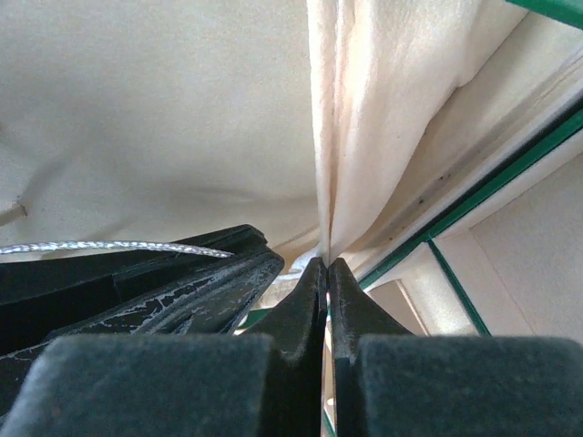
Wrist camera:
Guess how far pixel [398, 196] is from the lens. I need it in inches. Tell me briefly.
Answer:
5.4 inches.
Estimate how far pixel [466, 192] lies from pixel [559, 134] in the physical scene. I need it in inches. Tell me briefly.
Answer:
Close to 1.2 inches.
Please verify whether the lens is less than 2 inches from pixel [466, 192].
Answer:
No.
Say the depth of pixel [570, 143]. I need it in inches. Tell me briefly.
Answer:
Its depth is about 3.4 inches.
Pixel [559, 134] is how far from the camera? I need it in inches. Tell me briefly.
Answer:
Maybe 3.4 inches.
